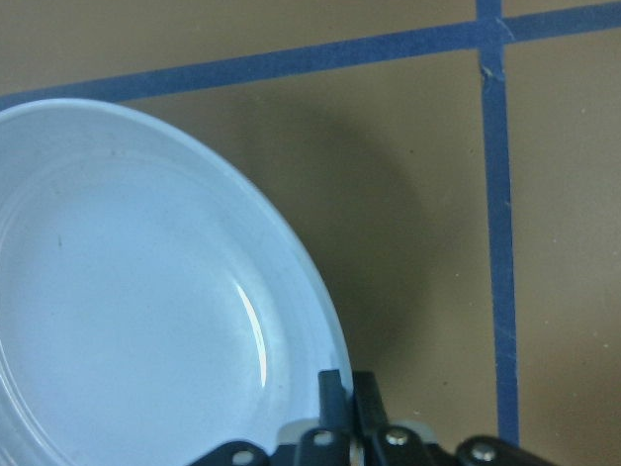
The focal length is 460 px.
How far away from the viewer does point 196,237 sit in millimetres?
188

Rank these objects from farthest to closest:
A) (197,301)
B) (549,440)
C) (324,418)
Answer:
(549,440)
(197,301)
(324,418)

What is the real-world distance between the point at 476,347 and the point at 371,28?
146 mm

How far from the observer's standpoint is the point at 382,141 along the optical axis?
0.630ft

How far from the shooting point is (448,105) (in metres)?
0.19

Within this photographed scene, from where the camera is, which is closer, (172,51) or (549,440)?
(172,51)

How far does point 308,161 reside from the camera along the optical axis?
195 millimetres

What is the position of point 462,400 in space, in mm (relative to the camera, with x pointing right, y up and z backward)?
(72, -79, -216)

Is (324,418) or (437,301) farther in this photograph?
(437,301)

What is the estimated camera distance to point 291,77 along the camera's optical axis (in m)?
0.19

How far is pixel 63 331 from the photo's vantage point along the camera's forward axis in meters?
0.21

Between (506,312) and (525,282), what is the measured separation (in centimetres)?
1.6

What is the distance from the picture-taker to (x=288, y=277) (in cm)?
18.1

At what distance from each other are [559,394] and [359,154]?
146 millimetres

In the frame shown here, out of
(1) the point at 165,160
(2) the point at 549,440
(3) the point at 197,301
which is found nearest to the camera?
(1) the point at 165,160

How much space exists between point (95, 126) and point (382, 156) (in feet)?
0.37

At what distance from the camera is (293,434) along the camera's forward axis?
127 mm

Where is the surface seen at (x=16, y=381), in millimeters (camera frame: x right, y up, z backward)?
(-136, -68, -211)

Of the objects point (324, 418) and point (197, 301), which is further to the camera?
point (197, 301)

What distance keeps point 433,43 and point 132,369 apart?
19.0cm

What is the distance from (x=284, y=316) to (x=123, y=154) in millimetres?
89

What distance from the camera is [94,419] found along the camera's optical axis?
0.21 m

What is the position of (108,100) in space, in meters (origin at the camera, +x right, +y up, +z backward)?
(-0.084, 0.055, -0.192)
